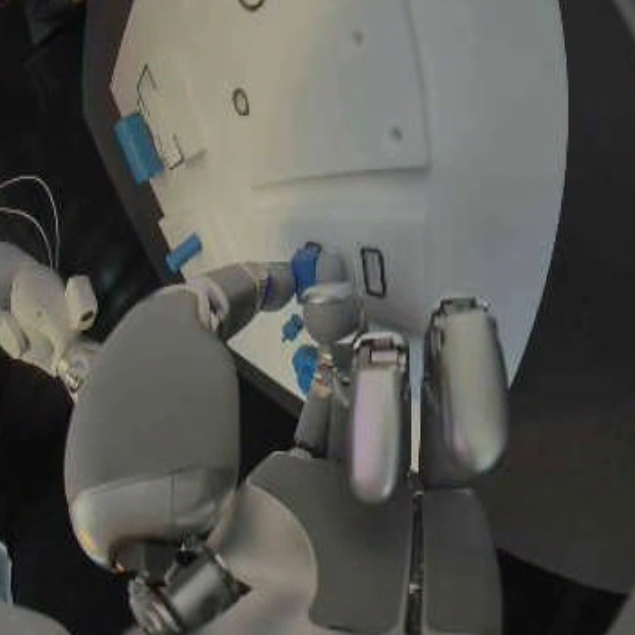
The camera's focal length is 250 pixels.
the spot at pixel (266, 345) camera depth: 291 mm
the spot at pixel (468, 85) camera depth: 60 mm
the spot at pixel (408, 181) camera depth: 92 mm
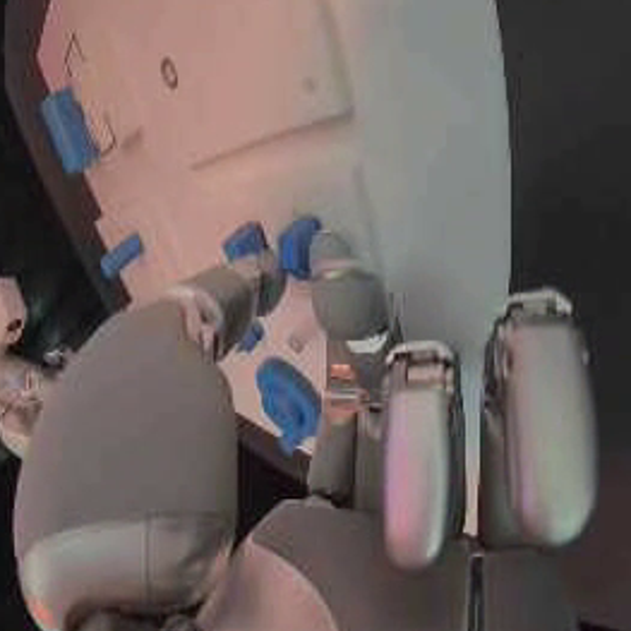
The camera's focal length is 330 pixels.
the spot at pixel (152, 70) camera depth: 139 mm
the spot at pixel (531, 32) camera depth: 65 mm
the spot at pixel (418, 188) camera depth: 107 mm
